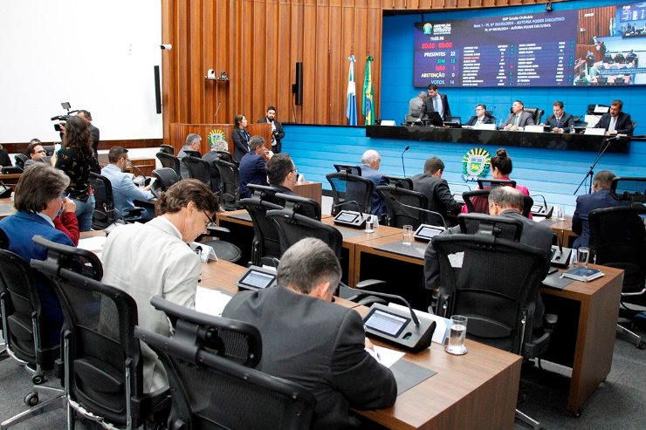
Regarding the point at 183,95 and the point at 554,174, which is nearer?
the point at 554,174

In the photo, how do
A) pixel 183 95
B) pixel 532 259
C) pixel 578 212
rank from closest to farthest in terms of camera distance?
pixel 532 259
pixel 578 212
pixel 183 95

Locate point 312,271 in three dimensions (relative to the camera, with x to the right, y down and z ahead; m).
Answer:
(-0.03, 0.17, 1.88)

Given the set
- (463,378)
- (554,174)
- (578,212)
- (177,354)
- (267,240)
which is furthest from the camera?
(554,174)

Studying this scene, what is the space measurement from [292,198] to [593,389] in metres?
2.06

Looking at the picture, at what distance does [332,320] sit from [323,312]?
0.13ft

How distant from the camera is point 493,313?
3014 mm

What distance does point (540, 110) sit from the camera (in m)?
10.1

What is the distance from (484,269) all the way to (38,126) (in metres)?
8.79

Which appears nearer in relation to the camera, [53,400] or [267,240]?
[53,400]

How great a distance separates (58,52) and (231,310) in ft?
31.0

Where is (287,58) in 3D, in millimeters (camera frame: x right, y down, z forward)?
(-695, -3070, 12203)

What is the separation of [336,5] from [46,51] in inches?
210

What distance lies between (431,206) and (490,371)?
11.0ft

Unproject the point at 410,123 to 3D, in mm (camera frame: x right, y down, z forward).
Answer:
(1436, -1500, 10164)

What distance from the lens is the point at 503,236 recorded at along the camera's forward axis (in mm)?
3029

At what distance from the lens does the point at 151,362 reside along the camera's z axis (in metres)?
2.27

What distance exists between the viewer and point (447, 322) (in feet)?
7.97

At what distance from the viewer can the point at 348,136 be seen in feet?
34.0

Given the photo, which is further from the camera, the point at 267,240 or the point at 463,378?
the point at 267,240

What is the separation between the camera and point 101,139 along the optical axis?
1058 centimetres

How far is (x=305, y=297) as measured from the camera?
5.82ft

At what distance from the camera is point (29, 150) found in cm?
693
